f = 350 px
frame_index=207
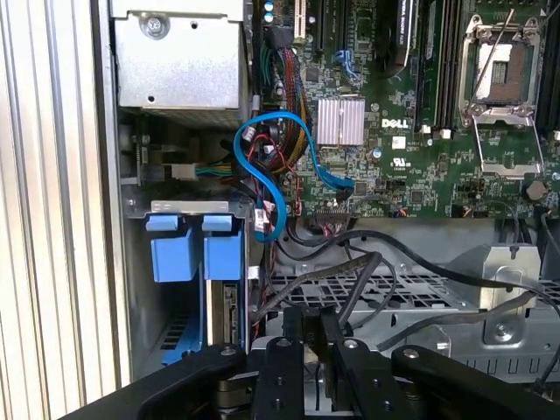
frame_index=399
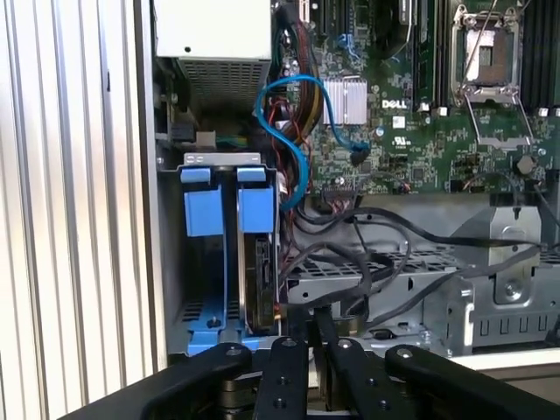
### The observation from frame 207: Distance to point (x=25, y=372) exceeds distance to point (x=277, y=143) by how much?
About 2.8 inches.

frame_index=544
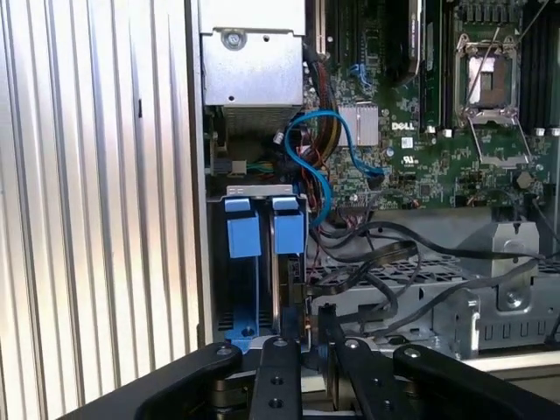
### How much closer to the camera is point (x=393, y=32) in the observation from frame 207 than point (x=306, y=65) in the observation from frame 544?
1.7 inches.

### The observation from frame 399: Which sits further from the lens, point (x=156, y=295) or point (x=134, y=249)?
Point (x=134, y=249).

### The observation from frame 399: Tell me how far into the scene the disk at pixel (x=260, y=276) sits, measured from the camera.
About 8.5 inches.

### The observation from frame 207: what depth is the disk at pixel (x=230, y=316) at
About 8.5 inches.

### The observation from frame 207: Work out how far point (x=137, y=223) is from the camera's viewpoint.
About 8.4 inches.

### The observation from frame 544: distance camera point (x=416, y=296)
About 12.4 inches.

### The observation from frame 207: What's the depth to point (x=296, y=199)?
About 13.2 inches.

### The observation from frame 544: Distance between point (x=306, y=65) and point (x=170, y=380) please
About 10.9 inches.

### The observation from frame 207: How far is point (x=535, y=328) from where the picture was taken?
About 11.4 inches.

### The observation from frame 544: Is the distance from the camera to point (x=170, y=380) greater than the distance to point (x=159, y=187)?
No.

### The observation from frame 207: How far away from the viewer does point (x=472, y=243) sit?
About 14.6 inches.

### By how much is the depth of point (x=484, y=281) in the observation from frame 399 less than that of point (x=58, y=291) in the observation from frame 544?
2.5 inches.

